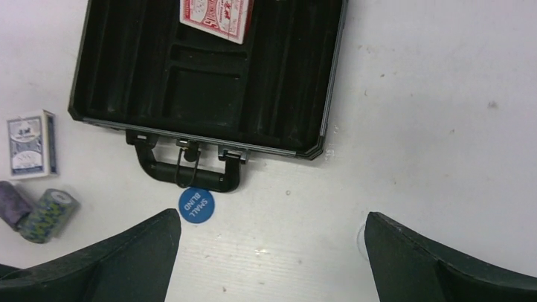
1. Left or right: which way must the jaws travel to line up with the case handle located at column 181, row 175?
That's left.
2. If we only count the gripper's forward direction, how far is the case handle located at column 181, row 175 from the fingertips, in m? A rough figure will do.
Estimated 0.18 m.
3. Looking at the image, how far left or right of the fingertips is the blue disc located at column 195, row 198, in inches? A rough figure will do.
That's 4 in to the left.
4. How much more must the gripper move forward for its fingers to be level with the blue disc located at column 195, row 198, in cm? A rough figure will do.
That'd be 17 cm.
